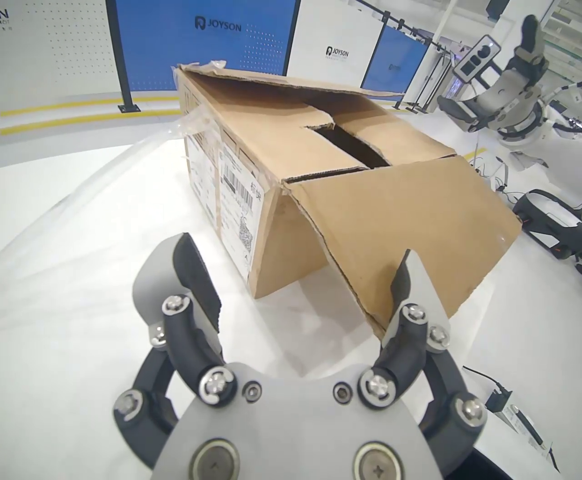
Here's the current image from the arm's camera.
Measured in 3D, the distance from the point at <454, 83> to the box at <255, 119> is 264.9 inches.
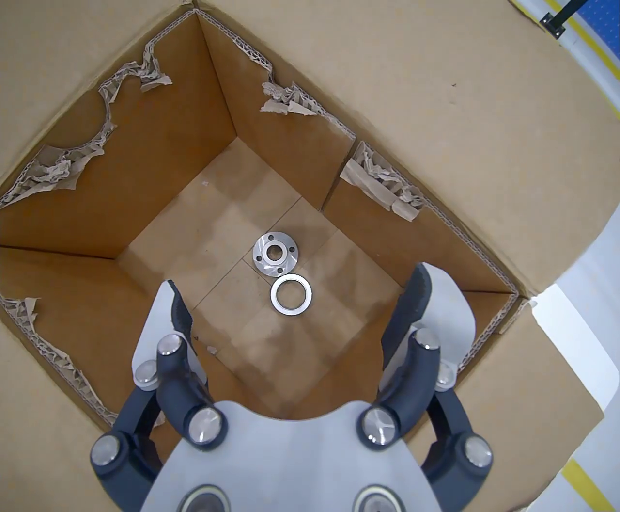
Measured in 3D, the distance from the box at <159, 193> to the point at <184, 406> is 10.7 inches.
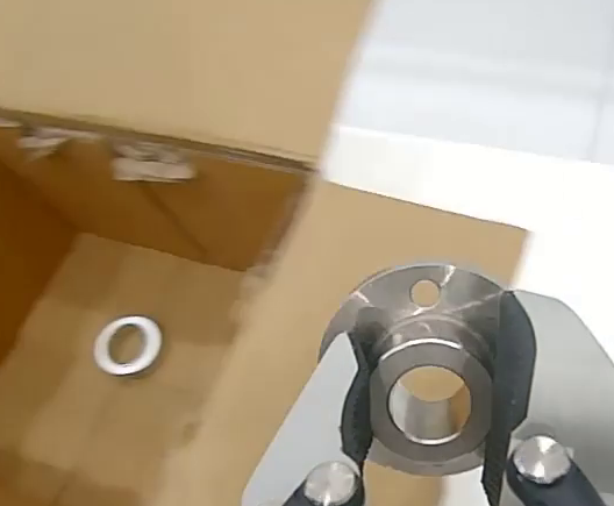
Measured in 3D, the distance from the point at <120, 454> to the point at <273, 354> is 9.9 inches.
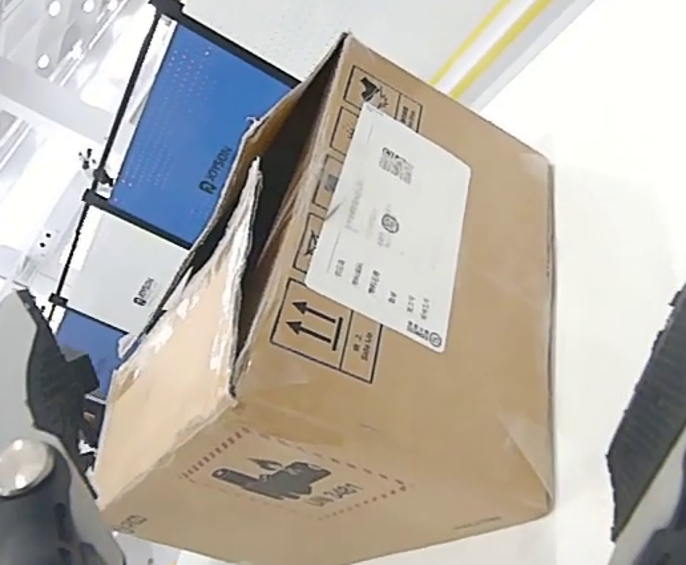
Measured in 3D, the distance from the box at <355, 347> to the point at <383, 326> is 0.7 inches.
